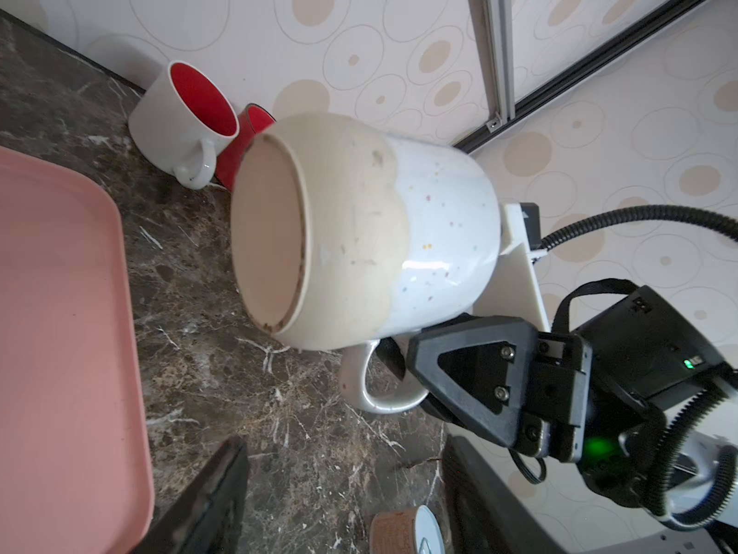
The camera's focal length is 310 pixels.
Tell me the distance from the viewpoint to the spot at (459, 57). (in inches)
Maybe 22.9in.

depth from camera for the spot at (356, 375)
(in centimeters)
About 13.5cm from the camera.

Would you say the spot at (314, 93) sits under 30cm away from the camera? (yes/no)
No

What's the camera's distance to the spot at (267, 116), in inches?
Roughly 16.4in from the viewpoint.

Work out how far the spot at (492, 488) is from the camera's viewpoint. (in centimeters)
Roughly 7.3cm from the viewpoint.

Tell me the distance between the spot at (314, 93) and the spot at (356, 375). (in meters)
Around 0.513m, point to point.

